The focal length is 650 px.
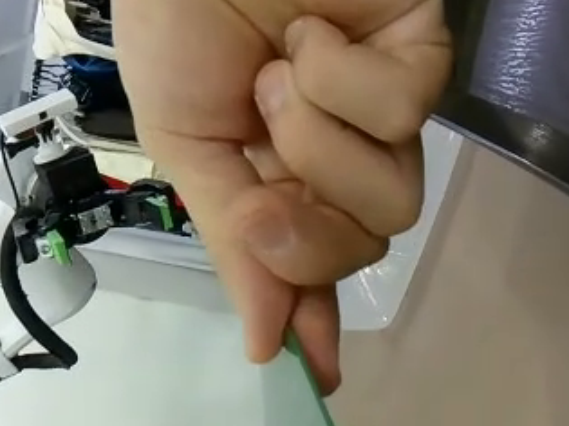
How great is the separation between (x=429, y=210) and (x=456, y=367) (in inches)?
5.81

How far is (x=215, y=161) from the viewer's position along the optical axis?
18.9cm

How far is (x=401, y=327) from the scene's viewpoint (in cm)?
58.6

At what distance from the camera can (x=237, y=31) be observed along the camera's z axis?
176 mm

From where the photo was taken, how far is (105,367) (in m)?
1.872

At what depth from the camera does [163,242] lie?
2.154 meters

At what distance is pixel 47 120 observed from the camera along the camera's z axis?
1.935 feet

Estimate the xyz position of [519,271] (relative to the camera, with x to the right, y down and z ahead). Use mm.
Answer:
(162, 37, 427)

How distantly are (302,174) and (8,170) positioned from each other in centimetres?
51.8

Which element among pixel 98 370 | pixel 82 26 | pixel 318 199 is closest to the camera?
pixel 318 199

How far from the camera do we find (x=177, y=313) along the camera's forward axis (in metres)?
1.850

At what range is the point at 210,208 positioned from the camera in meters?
0.189

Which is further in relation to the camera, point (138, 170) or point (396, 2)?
point (138, 170)

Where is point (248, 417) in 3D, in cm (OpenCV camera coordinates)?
(-10.5, 64.3, 198.0)

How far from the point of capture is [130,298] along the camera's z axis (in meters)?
1.818

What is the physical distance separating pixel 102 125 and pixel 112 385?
79.2 cm

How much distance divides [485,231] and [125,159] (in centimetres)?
140.6

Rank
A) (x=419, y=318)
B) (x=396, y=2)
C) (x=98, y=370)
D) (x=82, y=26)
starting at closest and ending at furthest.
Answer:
1. (x=396, y=2)
2. (x=419, y=318)
3. (x=82, y=26)
4. (x=98, y=370)

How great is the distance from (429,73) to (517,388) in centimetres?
29.7

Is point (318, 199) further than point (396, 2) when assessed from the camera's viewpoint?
Yes

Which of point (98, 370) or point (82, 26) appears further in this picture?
point (98, 370)

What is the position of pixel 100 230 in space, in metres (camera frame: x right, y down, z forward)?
(-0.171, 0.015, 0.590)

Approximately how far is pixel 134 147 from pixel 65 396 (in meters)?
0.808
